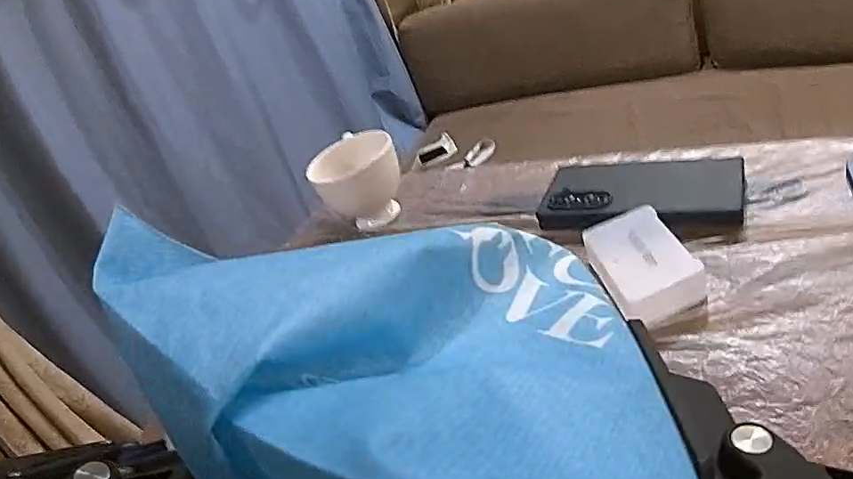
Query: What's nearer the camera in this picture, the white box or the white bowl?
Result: I'd say the white box.
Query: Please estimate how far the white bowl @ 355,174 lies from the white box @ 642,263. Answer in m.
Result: Best guess: 0.266 m.
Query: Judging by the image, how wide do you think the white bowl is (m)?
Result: Around 0.078 m, I'd say.
